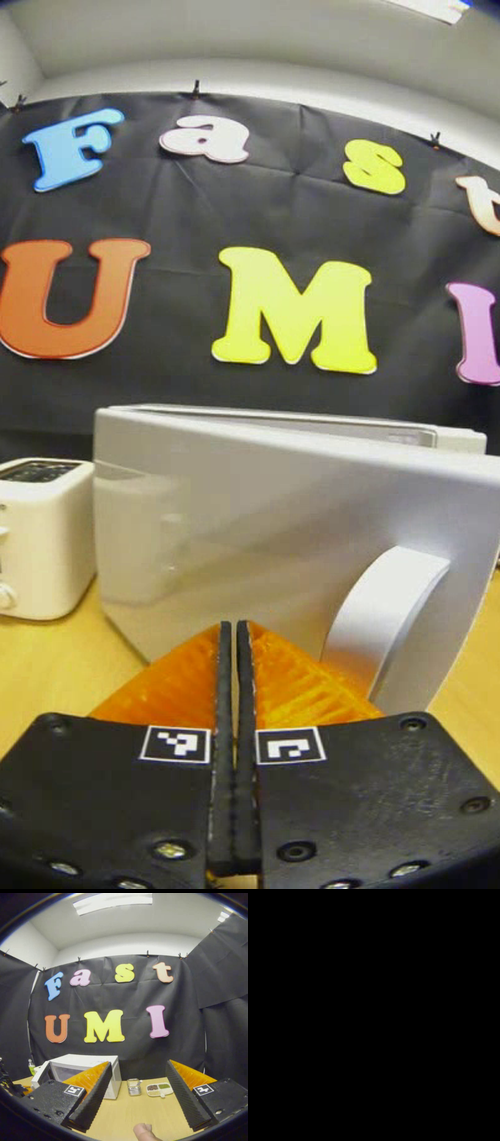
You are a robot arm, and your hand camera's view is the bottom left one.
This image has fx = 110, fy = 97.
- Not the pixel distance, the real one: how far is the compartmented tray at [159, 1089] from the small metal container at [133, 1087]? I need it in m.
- roughly 0.168 meters
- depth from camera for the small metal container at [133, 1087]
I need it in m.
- roughly 0.565 meters
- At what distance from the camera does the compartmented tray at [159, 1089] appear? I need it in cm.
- roughly 52.9 centimeters
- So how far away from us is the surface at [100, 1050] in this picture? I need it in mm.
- roughly 890 millimeters
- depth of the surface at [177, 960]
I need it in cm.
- roughly 106.0 centimeters
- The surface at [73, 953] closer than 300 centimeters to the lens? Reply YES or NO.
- YES
